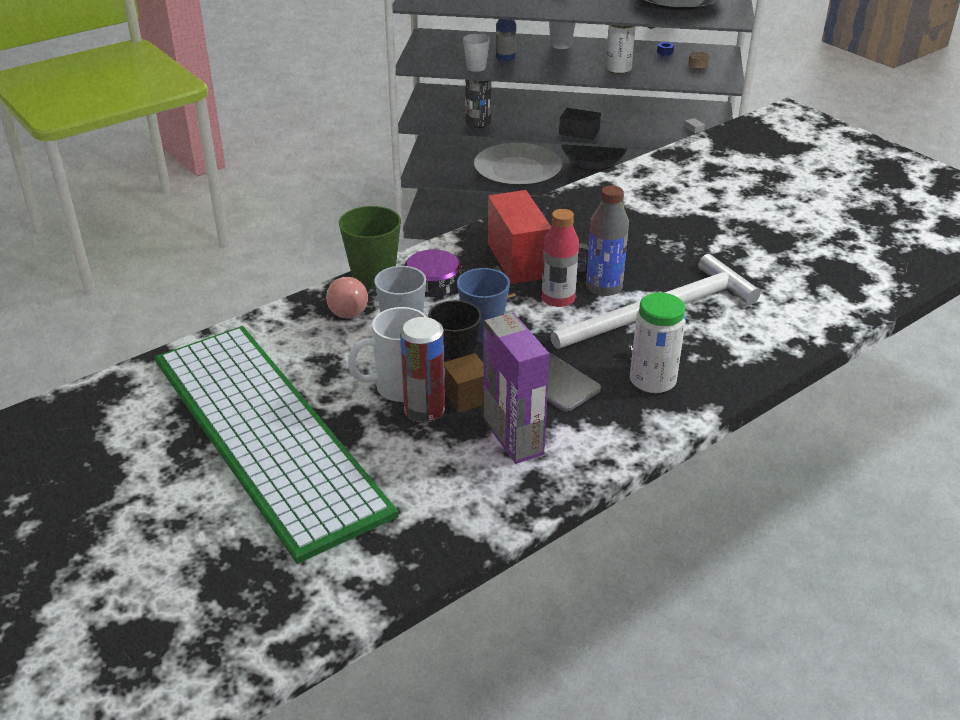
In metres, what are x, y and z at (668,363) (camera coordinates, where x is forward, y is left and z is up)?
(1.397, -0.243, -0.005)

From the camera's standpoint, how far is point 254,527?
124.1 centimetres

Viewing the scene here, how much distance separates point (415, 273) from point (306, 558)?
45.6 cm

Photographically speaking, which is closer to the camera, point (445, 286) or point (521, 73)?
point (445, 286)

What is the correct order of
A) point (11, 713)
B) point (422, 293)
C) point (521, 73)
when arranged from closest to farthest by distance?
point (11, 713), point (422, 293), point (521, 73)

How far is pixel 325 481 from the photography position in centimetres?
127.7

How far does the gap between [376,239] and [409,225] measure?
4.914ft

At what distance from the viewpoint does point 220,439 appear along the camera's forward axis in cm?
133.8

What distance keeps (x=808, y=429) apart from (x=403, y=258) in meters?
1.12

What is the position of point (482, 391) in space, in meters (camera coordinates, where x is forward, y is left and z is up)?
(1.399, -0.003, -0.041)

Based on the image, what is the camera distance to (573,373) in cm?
145.3

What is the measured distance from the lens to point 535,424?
4.261 ft

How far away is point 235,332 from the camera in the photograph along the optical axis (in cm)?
150.9

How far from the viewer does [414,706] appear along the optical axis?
1817 mm

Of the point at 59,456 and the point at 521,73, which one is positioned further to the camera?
the point at 521,73

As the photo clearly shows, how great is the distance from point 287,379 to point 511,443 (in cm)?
32.4

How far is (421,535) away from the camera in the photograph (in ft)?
4.04
